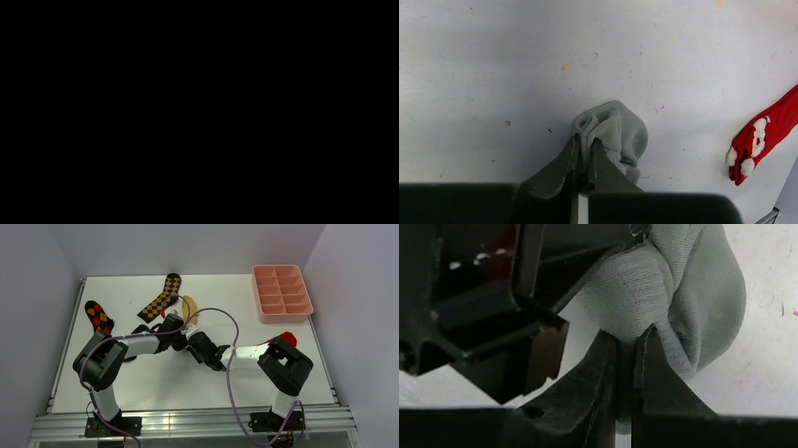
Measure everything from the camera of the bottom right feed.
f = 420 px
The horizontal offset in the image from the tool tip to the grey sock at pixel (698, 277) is 2.4 centimetres right.
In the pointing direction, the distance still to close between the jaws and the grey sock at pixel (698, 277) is 1.5 centimetres.
